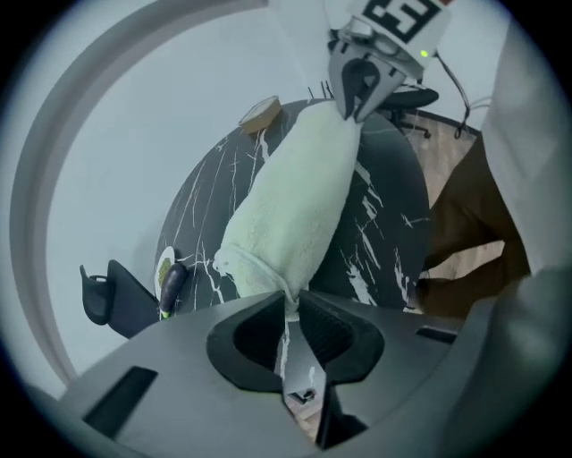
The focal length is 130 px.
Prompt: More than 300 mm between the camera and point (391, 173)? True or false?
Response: false

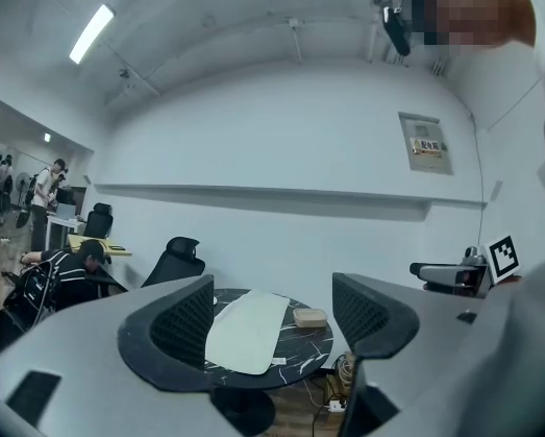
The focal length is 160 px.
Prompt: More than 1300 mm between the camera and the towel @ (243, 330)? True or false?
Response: false

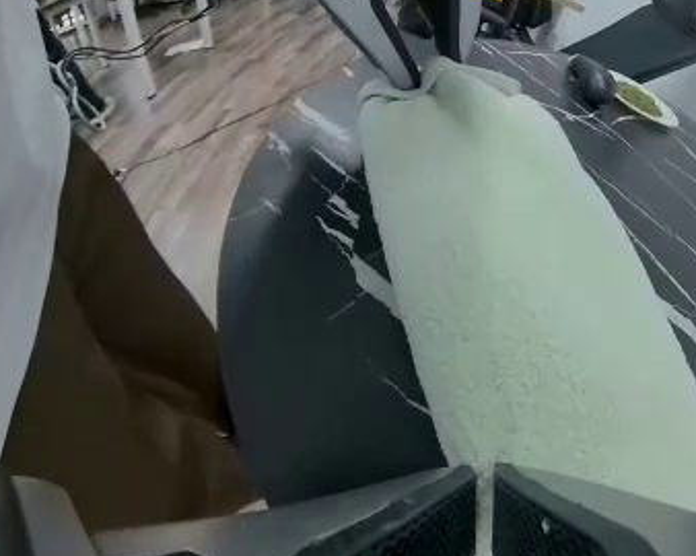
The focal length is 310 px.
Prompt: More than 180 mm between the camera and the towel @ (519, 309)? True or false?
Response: false

